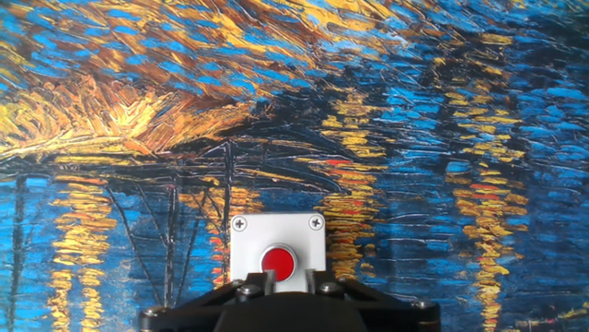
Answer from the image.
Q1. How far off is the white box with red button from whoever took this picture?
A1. 11.8 inches

